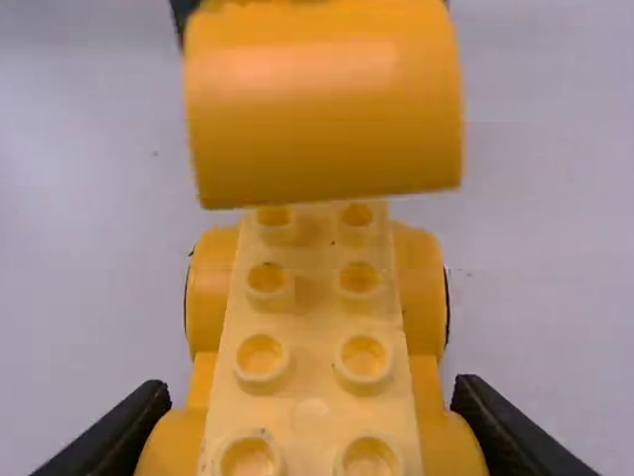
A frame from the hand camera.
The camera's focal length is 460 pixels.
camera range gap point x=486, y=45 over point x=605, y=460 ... 0.14 meters
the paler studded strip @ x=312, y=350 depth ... 0.07 meters
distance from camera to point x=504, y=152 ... 0.17 meters
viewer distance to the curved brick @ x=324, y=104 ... 0.05 meters
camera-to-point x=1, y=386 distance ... 0.11 meters
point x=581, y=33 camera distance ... 0.25 meters
